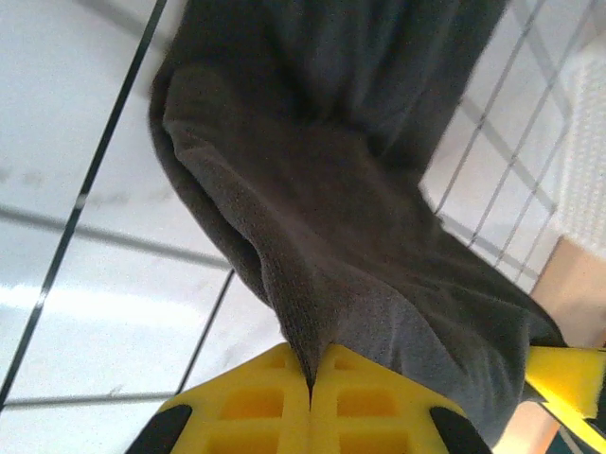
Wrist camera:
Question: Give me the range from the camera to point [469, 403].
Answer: That's 17.5 cm.

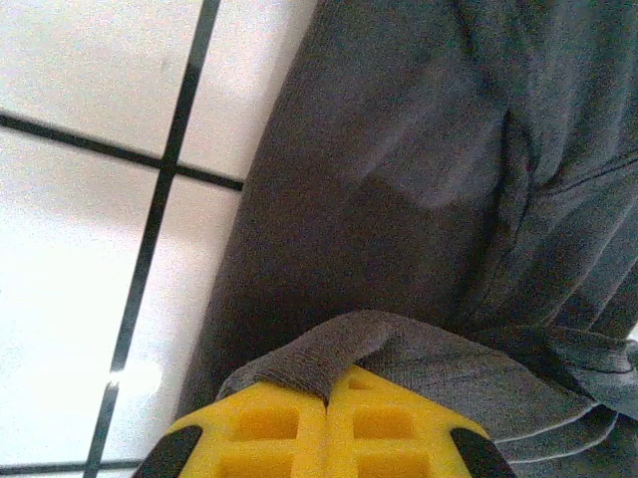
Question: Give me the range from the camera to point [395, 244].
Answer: That's 13.6 cm.

